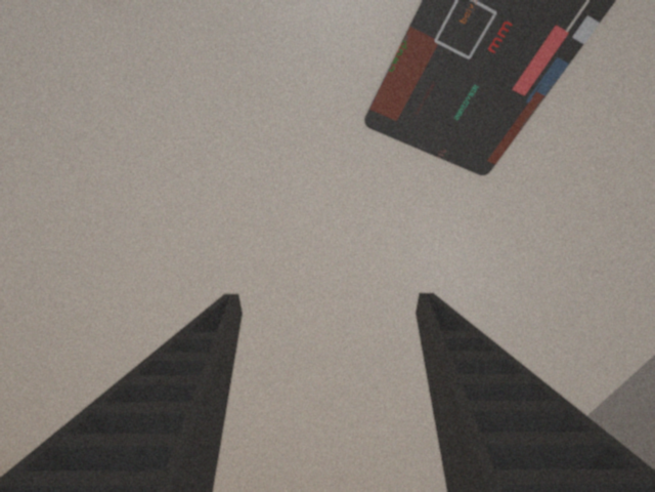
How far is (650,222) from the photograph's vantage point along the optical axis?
0.565 ft

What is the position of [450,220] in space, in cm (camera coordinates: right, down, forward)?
(5.2, -1.0, 16.8)

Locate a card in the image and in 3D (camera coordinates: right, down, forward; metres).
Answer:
(478,74), at (0.050, -0.057, 0.133)

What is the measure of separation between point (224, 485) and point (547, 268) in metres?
0.279

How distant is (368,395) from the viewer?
24.3cm

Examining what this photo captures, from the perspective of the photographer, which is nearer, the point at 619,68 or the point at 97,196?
the point at 619,68

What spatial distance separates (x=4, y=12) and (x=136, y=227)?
0.258ft

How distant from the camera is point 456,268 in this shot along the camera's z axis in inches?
7.25

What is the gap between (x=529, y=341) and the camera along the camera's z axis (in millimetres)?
217

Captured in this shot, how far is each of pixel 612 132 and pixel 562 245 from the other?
5.1 cm

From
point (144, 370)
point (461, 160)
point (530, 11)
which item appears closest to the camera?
point (144, 370)

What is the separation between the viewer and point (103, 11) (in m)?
0.119

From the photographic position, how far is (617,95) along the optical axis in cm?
13.9

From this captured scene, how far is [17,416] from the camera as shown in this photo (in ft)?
0.803

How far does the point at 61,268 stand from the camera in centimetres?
17.7

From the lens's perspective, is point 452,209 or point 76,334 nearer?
point 452,209

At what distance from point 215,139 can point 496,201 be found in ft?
0.369

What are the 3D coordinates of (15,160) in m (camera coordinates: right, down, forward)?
(-0.113, -0.031, 0.146)
